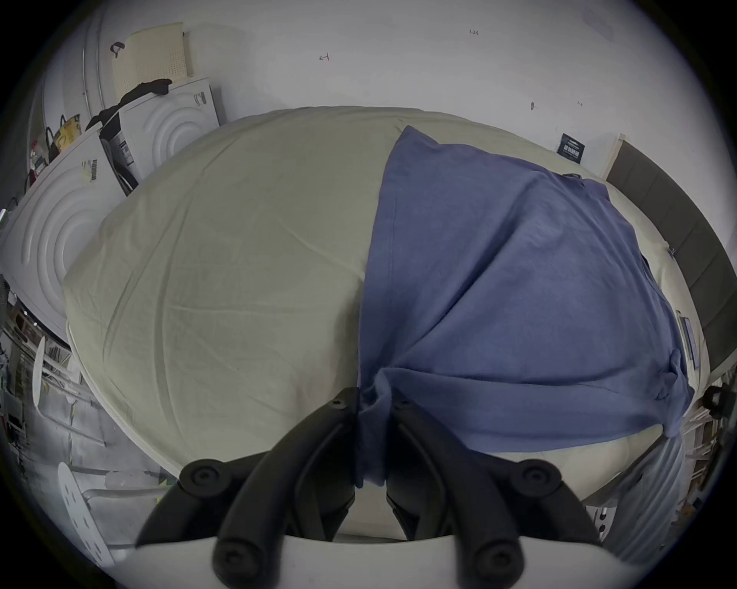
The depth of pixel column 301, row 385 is 4.9 in.
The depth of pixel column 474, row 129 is 20.3 in.
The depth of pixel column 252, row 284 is 6.5 in.
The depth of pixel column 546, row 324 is 5.4 in.
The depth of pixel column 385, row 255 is 6.9 in.
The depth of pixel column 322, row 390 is 4.9 in.
